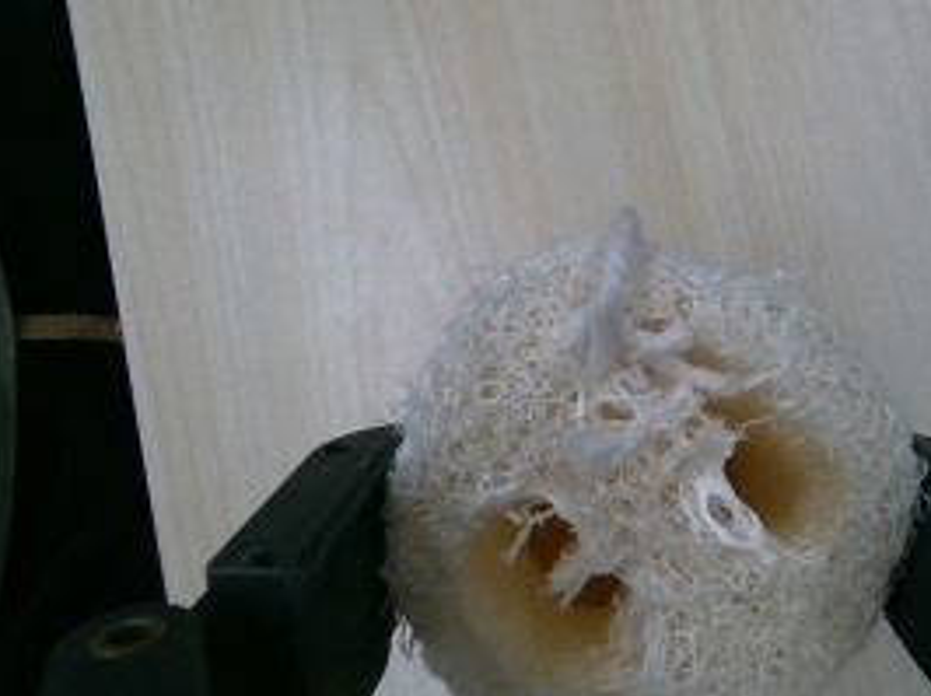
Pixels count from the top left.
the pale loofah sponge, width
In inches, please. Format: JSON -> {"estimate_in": 2.1}
